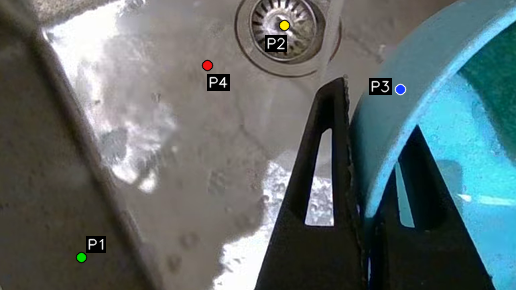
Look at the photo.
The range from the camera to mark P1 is 31.9 cm.
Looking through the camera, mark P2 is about 46.1 cm away.
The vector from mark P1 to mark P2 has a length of 29.1 cm.
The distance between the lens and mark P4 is 44.9 cm.
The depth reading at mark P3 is 9.2 cm.
